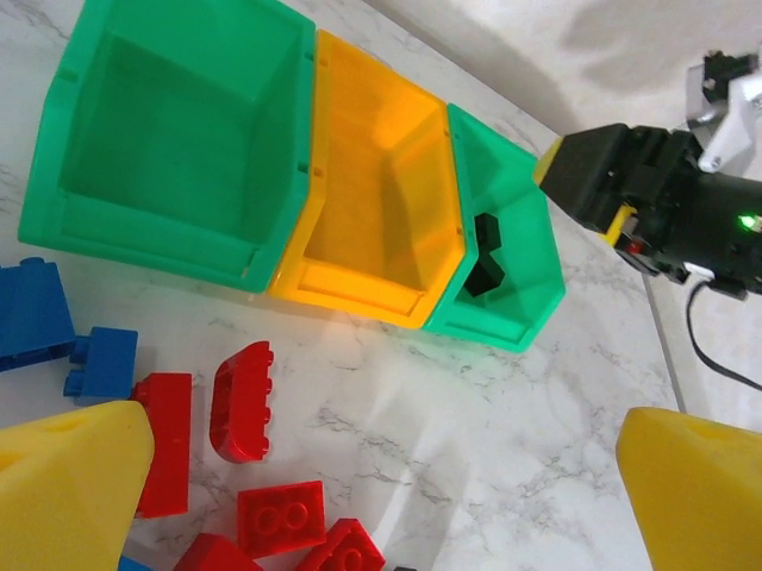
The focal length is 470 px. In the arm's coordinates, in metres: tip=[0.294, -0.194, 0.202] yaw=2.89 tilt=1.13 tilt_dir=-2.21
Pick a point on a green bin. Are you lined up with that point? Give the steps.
Green bin: at (170, 167)
Where the gripper would land if lowered vertically: (163, 475)
Error right in the image ≈ -0.029 m
Error up in the image ≈ 0.182 m
Image right, in the arm's axes = (cos(yaw), sin(yaw)) = (cos(2.89), sin(2.89)) = (-0.969, 0.249)
Image up, in the arm's axes = (-sin(yaw), cos(yaw)) = (-0.249, -0.969)
Move = error right × image right + error up × image up = -0.029 × (-0.969, 0.249) + 0.182 × (-0.249, -0.969) = (-0.017, -0.184) m
New position = tip + move = (0.294, -0.194) + (-0.017, -0.184) = (0.277, -0.378) m
Length of the move = √((-0.017)² + (-0.184)²) = 0.185 m
Lined up (within 0.02 m)? 0.185 ≥ 0.02, so no
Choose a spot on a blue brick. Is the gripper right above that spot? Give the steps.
Blue brick: at (36, 318)
Where the gripper would land if lowered vertically: (163, 475)
Error right in the image ≈ -0.067 m
Error up in the image ≈ 0.059 m
Image right, in the arm's axes = (cos(yaw), sin(yaw)) = (cos(2.89), sin(2.89)) = (-0.969, 0.249)
Image up, in the arm's axes = (-sin(yaw), cos(yaw)) = (-0.249, -0.969)
Move = error right × image right + error up × image up = -0.067 × (-0.969, 0.249) + 0.059 × (-0.249, -0.969) = (0.050, -0.074) m
New position = tip + move = (0.294, -0.194) + (0.050, -0.074) = (0.344, -0.268) m
Length of the move = √(0.050² + (-0.074)²) = 0.089 m
Lined up (within 0.02 m)? 0.089 ≥ 0.02, so no
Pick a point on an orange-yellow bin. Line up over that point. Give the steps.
Orange-yellow bin: at (376, 246)
Where the gripper would land if lowered vertically: (163, 475)
Error right in the image ≈ 0.132 m
Error up in the image ≈ 0.184 m
Image right, in the arm's axes = (cos(yaw), sin(yaw)) = (cos(2.89), sin(2.89)) = (-0.969, 0.249)
Image up, in the arm's axes = (-sin(yaw), cos(yaw)) = (-0.249, -0.969)
Move = error right × image right + error up × image up = 0.132 × (-0.969, 0.249) + 0.184 × (-0.249, -0.969) = (-0.174, -0.145) m
New position = tip + move = (0.294, -0.194) + (-0.174, -0.145) = (0.120, -0.339) m
Length of the move = √((-0.174)² + (-0.145)²) = 0.226 m
Lined up to begin with (within 0.02 m)? 0.226 ≥ 0.02, so no
